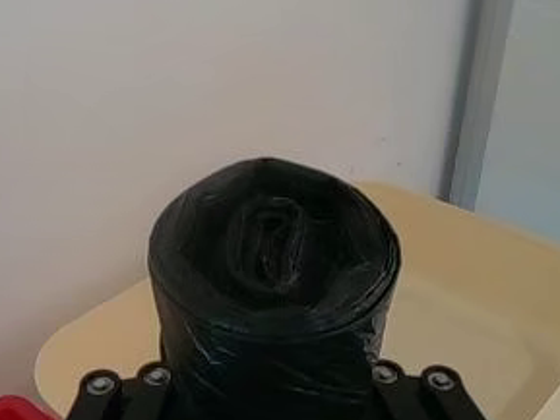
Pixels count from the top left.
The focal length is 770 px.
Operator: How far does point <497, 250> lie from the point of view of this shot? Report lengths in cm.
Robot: Maybe 59.0 centimeters.
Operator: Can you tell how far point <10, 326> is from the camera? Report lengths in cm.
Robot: 47.9 centimeters from the camera.
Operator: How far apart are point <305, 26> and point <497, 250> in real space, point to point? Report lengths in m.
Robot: It's about 0.230 meters.
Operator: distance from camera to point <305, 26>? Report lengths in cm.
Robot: It's about 61.3 centimeters away.
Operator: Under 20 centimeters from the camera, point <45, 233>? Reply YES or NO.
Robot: NO.
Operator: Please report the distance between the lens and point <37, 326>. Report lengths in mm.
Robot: 498 millimeters or so.
